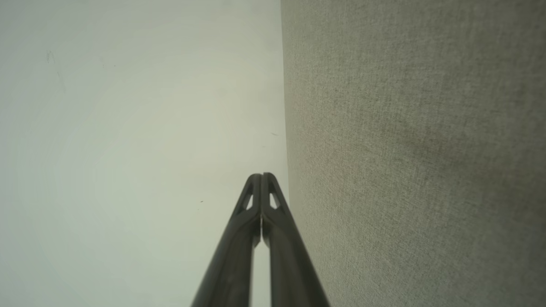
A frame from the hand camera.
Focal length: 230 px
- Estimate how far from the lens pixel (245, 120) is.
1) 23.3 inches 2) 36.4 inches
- 1) 23.3 inches
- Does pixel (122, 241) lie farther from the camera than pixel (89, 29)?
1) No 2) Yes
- 2) Yes
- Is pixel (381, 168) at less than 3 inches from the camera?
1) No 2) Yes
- 1) No
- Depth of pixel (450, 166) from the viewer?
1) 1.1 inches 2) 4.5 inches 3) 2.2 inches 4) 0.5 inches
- 2) 4.5 inches
